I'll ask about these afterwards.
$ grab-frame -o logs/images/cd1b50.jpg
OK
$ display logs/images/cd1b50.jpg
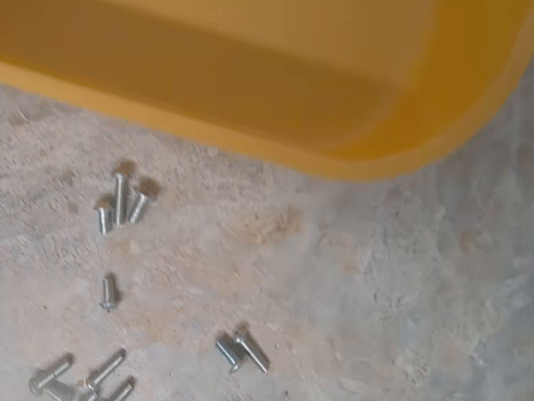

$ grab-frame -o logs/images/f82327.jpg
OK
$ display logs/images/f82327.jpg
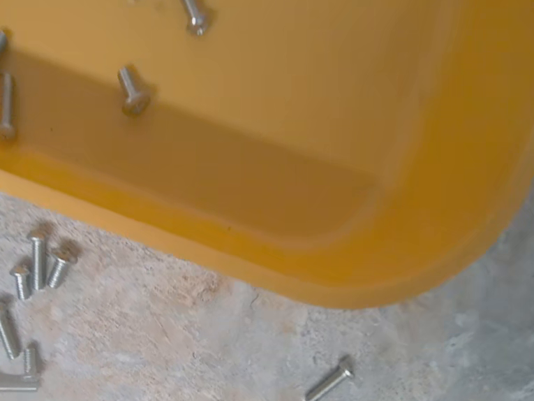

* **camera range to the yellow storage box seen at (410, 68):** 8.6 inches.
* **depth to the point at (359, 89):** 8.4 inches.
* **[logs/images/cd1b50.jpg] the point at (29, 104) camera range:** 8.4 inches.
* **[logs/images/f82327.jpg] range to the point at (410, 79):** 8.5 inches.
